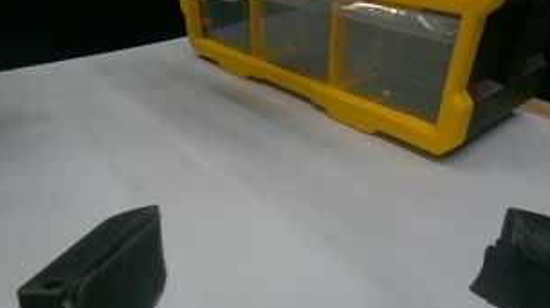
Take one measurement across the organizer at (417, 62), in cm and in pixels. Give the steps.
Physical span: about 32.2 cm
Edges: (231, 72), (541, 72)
Apparent span = 541 - 231 = 310 px
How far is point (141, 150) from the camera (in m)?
0.340
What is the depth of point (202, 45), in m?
0.509
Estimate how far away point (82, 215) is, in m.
0.273
